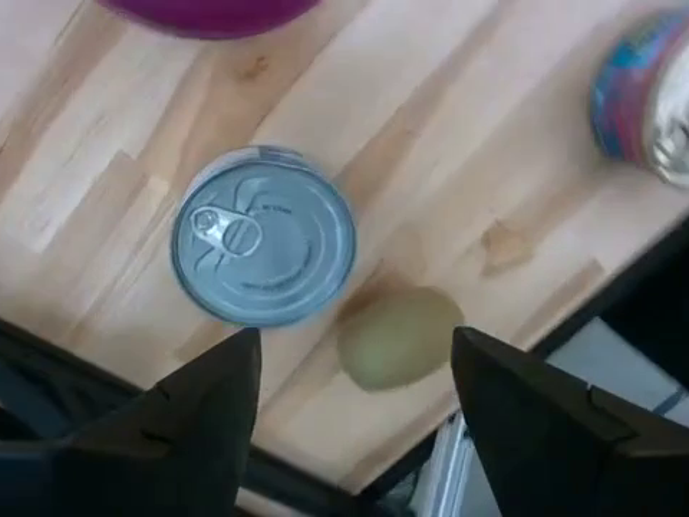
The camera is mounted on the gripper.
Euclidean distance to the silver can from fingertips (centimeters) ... 11.3
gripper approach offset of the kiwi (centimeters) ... 12.1
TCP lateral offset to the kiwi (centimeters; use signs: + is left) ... -3.2
